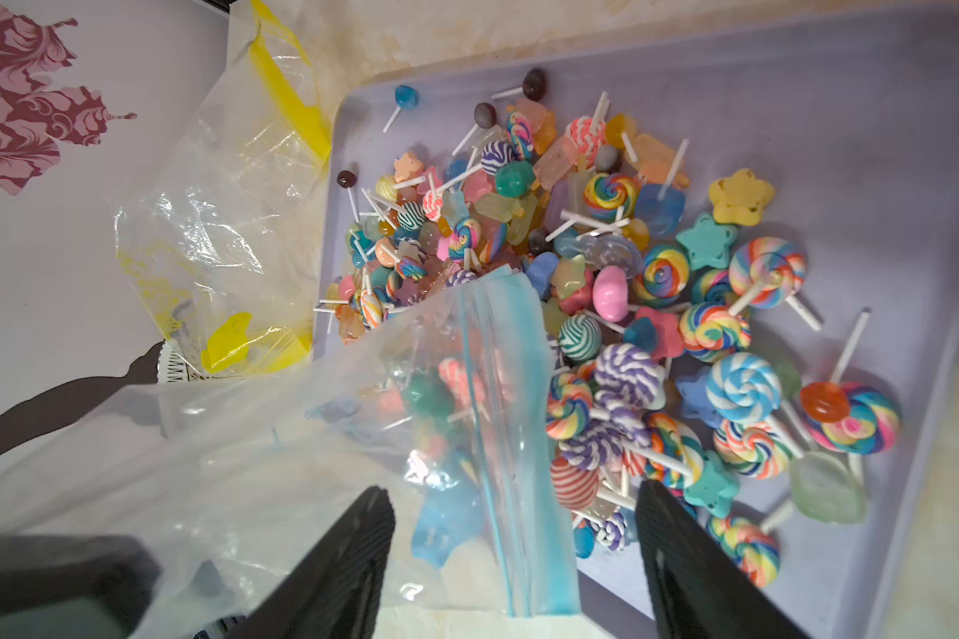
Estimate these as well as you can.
Q: Find a lavender tray. Give the pixel, then the depth in centimeters.
A: (858, 118), 14.4 centimeters
Q: Point to any candies, then give the depth in centimeters.
A: (610, 294), 16.4 centimeters
